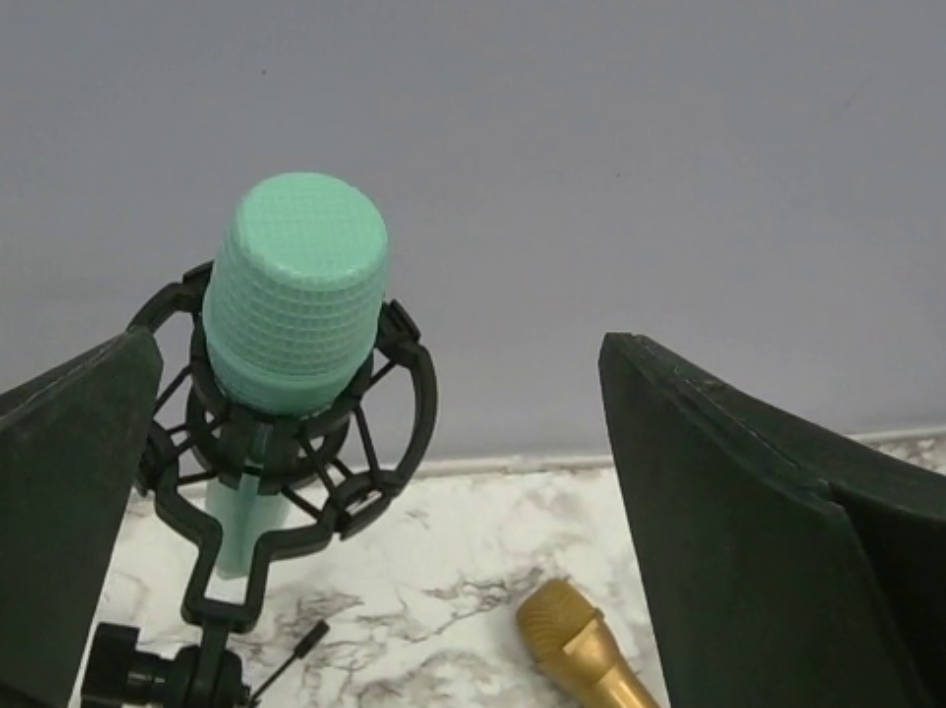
Would the claim 'the gold microphone seen at x=571, y=642 sits to the left of the mint-green microphone seen at x=290, y=309 from the camera's view' be accurate?

no

To carry something from the gold microphone seen at x=571, y=642 over to the mint-green microphone seen at x=290, y=309, which direction in the camera image does the arm travel, right or left?

left

